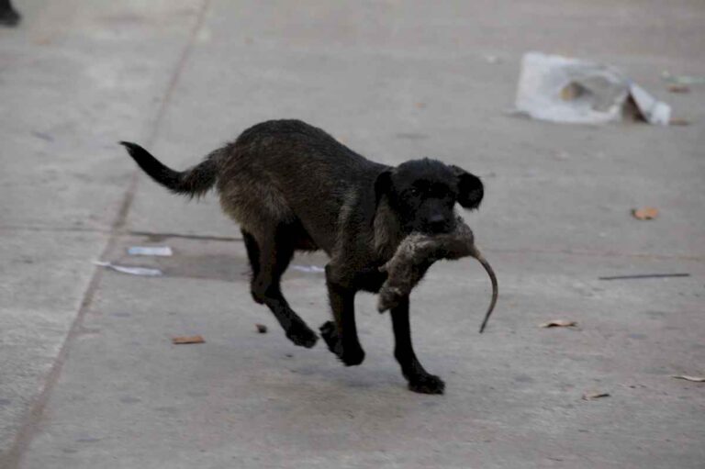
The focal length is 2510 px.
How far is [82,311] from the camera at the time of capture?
11805mm

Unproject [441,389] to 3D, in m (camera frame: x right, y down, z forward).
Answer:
(0.37, 0.64, 10.37)

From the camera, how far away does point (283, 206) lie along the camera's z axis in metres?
11.2

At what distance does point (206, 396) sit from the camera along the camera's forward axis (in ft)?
33.0

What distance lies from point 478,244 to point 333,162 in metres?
3.54

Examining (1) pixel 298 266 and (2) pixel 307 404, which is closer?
(2) pixel 307 404

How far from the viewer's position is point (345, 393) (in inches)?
408

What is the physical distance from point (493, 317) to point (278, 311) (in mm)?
1461

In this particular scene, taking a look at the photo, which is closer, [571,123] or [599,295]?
[599,295]

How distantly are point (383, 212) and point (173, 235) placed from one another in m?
4.54

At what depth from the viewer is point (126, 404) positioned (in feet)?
32.3

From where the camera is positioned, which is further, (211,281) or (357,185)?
(211,281)

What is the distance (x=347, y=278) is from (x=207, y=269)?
10.3 ft

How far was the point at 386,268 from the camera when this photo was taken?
9.62m

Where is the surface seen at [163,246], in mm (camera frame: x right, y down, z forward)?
(-1041, 66, 13867)

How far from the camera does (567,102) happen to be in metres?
18.9

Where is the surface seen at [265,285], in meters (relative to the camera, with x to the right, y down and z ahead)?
(-0.39, 0.23, 11.34)

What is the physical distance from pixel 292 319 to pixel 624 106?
329 inches

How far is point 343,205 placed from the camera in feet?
34.5

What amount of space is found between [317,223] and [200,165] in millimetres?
1306

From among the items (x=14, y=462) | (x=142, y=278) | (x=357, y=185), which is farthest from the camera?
(x=142, y=278)

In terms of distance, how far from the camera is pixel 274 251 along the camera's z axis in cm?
1131

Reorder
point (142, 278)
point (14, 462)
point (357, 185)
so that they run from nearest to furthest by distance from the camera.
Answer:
point (14, 462), point (357, 185), point (142, 278)
